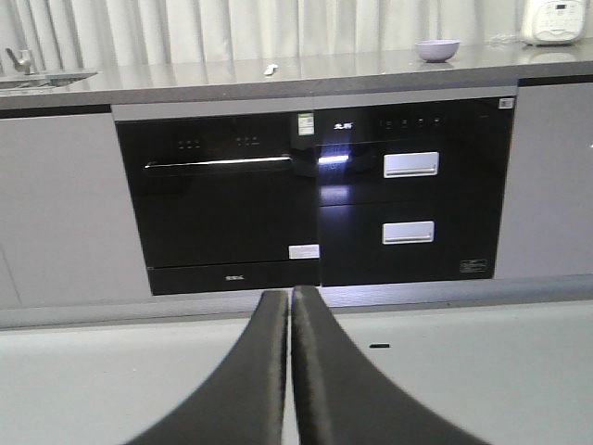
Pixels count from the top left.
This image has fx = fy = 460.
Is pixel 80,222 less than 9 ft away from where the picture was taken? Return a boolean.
True
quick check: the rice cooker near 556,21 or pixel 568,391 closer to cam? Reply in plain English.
Pixel 568,391.
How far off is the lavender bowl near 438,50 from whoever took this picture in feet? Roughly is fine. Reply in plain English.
Roughly 5 ft.
